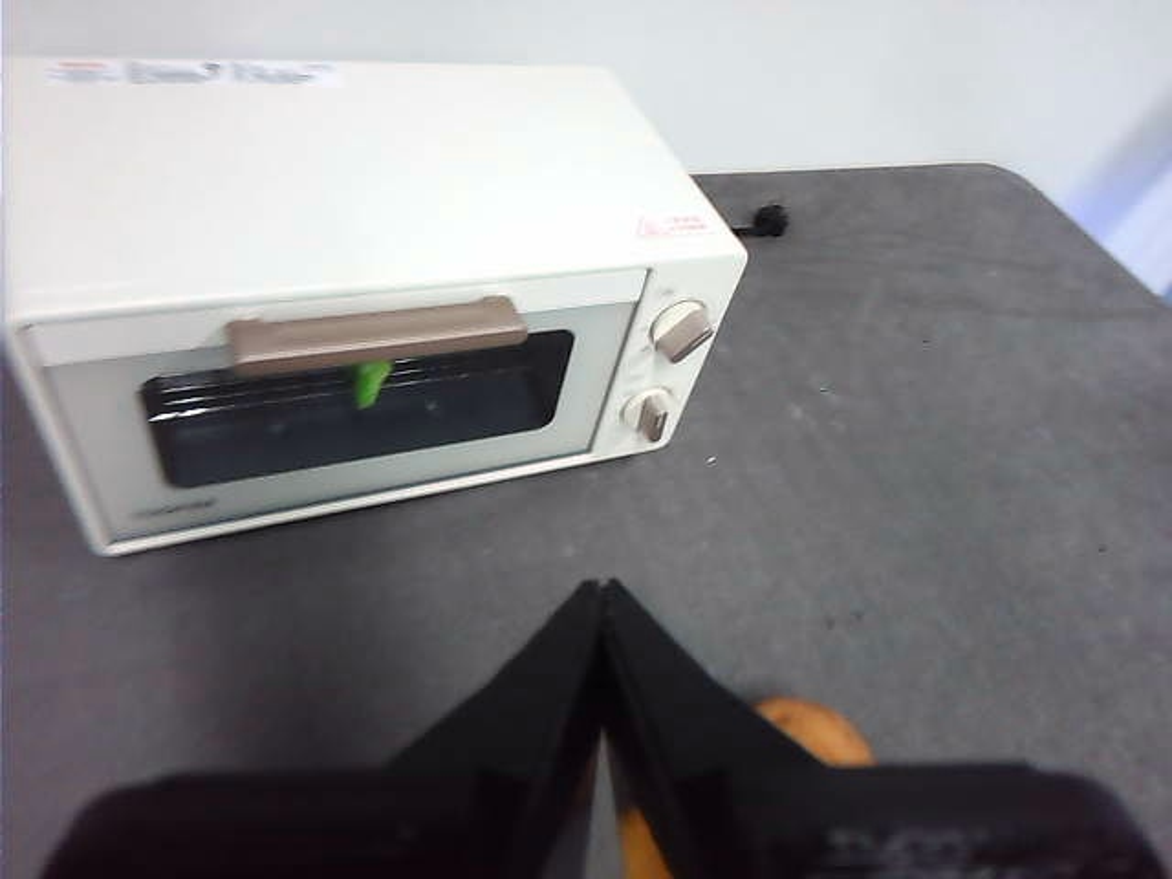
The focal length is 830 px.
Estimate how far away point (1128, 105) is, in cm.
112.5
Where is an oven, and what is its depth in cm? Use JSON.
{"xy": [365, 184], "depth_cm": 43.7}
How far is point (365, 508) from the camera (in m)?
0.553
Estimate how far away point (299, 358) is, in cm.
37.1
